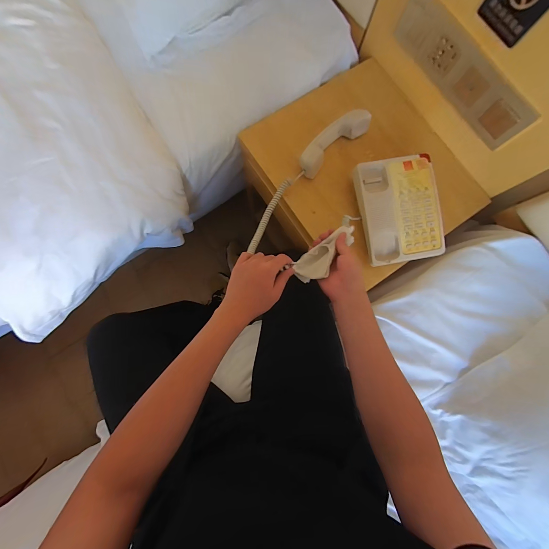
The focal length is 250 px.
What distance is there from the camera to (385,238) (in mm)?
556

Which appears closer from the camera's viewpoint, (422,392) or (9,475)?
(422,392)

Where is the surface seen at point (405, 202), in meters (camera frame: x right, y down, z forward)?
(0.285, -0.157, 0.545)

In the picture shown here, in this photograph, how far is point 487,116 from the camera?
526 millimetres

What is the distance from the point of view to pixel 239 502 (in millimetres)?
289

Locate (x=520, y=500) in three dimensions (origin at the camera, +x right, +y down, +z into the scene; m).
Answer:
(0.447, 0.413, 0.457)

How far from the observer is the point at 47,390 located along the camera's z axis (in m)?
1.16

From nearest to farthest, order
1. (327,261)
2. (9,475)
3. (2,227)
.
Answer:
(327,261) → (2,227) → (9,475)

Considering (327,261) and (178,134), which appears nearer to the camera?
(327,261)

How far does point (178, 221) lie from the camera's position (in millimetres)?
657

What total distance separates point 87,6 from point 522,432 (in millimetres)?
1337

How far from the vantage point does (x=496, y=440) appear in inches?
18.16

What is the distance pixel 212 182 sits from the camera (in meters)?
0.73

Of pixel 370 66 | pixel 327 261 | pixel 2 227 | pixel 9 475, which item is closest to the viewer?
pixel 327 261

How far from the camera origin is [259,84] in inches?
24.45

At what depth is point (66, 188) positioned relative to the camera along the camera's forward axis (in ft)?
1.72

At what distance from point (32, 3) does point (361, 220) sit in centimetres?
87.5

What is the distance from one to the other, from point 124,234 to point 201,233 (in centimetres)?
59.7

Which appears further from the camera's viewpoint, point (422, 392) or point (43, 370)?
point (43, 370)

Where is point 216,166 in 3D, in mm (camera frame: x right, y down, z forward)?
(-158, -293, 679)

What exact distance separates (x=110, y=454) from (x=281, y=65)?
2.717 feet

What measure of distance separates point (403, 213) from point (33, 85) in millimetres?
844

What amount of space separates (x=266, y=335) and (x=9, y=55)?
0.82 m
